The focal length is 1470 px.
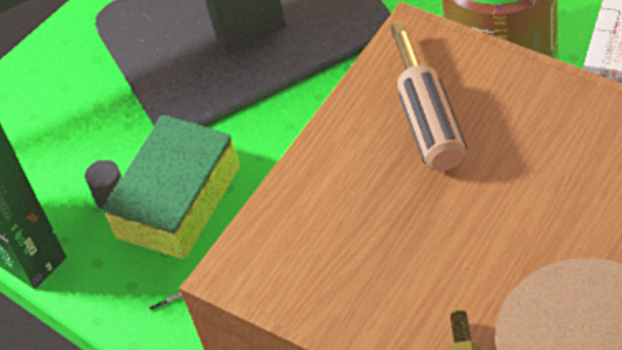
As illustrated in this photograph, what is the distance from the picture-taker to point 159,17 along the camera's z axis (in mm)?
1267

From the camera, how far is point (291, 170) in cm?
90.1

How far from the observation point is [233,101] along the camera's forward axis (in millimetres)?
1198

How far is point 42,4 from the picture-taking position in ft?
7.246

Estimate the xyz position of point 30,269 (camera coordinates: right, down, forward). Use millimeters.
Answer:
(-208, 71, 1107)

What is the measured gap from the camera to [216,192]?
1140 millimetres

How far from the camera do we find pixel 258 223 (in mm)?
880

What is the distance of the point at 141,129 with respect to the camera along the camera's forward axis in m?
1.206

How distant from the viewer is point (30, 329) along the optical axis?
1.859 metres

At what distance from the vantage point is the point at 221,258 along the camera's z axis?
0.868 m
